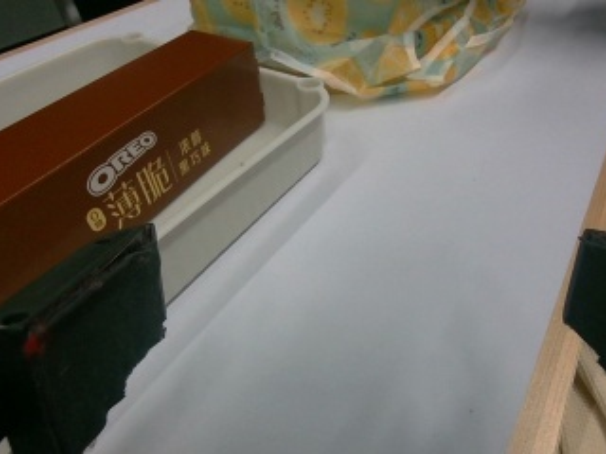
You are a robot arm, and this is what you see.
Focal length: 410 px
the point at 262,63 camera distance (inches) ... 11.7
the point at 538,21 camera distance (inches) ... 15.4
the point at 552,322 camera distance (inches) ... 6.5
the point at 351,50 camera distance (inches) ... 11.4
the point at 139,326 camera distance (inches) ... 3.1
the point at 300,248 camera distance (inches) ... 8.1
